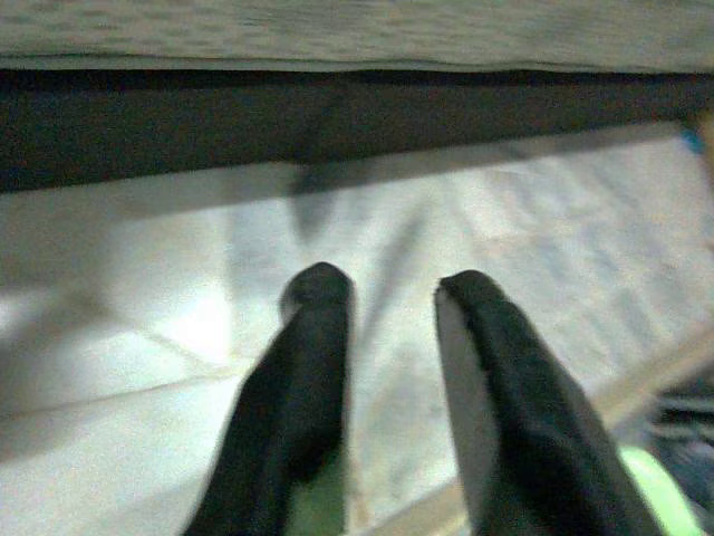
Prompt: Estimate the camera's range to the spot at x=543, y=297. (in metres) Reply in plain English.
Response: The camera is separated from the spot at x=543, y=297 by 0.816 metres.

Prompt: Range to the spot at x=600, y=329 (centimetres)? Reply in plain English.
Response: Measured from the camera, the spot at x=600, y=329 is 85.7 centimetres away.

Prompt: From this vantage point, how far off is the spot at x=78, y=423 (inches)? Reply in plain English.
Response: Seen from the camera, the spot at x=78, y=423 lies at a depth of 18.9 inches.

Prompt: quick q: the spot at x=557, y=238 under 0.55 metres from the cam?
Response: no

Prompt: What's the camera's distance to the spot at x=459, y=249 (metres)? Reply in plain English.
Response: The distance from the camera to the spot at x=459, y=249 is 0.772 metres.

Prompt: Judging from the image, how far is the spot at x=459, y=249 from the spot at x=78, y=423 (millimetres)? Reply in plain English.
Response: Straight-line distance, the spot at x=459, y=249 to the spot at x=78, y=423: 585 millimetres.

